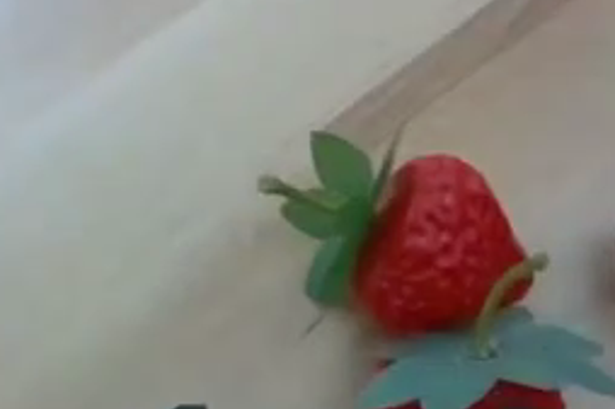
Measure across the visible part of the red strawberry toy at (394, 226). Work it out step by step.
Actual size ~ 3.7 cm
Opposite edges: (310, 272), (483, 179)
Apparent size = sqrt((483 - 310)**2 + (272 - 179)**2) = 196 px
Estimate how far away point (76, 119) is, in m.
0.176
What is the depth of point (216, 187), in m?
0.169
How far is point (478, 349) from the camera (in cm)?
13.5
